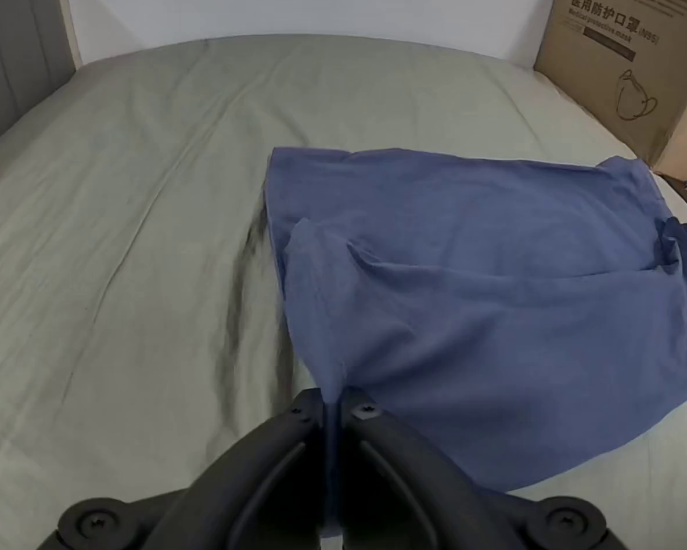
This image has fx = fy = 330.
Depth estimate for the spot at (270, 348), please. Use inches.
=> Roughly 8.5 inches
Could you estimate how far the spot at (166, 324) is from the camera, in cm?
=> Roughly 21.8 centimeters
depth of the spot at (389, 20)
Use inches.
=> Roughly 29.9 inches
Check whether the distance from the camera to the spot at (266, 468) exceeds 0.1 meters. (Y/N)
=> N
